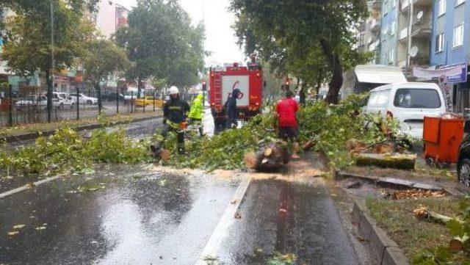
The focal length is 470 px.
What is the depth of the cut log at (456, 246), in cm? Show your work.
Edge pixels: (448, 245), (463, 245)
Physical span ~ 12.2 cm
Span in pixels = 463 - 448 = 15 px
Depth = focal length * physical span / span in pixels = 470 * 12.2 / 15 = 382.3 cm
